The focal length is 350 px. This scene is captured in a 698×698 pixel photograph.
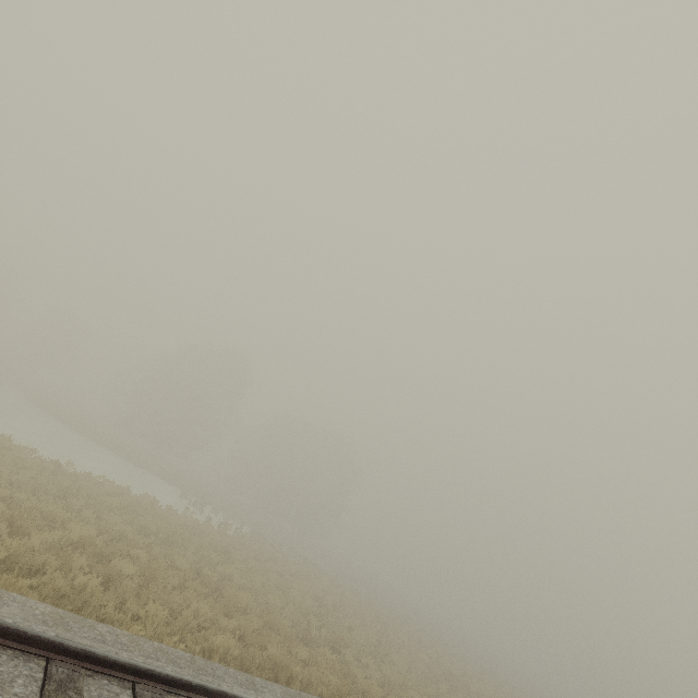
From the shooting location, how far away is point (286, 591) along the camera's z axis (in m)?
17.1

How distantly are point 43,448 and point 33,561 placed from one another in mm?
18319

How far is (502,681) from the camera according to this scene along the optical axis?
2847 cm

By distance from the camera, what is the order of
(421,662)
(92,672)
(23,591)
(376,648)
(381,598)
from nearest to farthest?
(92,672) → (23,591) → (376,648) → (421,662) → (381,598)

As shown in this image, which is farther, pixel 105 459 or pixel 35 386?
pixel 35 386

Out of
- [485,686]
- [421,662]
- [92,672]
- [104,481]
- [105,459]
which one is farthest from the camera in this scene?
[105,459]

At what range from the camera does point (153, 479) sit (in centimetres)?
3250

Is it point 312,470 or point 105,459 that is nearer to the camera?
point 105,459

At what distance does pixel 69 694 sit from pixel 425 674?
65.4 ft

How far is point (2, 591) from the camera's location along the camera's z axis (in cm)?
572

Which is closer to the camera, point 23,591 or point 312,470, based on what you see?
point 23,591

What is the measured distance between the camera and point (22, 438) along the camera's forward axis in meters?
20.7

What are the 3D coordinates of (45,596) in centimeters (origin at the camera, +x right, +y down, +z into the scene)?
(-578, 470, 664)

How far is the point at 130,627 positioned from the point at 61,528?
4126mm

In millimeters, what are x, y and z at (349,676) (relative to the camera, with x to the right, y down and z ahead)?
(17, 10388, 11062)

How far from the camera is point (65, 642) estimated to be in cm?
474

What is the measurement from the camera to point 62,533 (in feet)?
29.9
